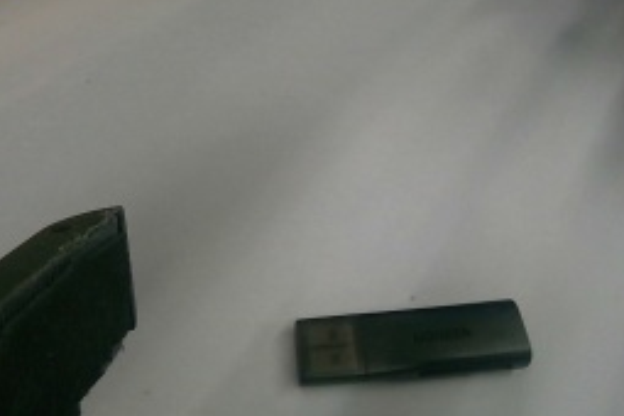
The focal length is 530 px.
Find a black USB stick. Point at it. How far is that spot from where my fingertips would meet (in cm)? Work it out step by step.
Where the fingertips would meet: at (388, 226), depth ≈ 11.4 cm
Black USB stick: at (414, 341), depth ≈ 13.9 cm
Forward = object depth − fingertip depth = 13.9 − 11.4 = 2.5 cm
Right of the fingertips ≈ 0.9 cm
Down from the fingertips ≈ 3.2 cm
Total distance = √(forward² + right² + down²) = √(2.5² + 0.9² + 3.2²) = 4.2 cm
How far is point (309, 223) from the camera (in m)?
0.164
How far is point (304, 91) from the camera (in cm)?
19.6
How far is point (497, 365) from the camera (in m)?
0.142
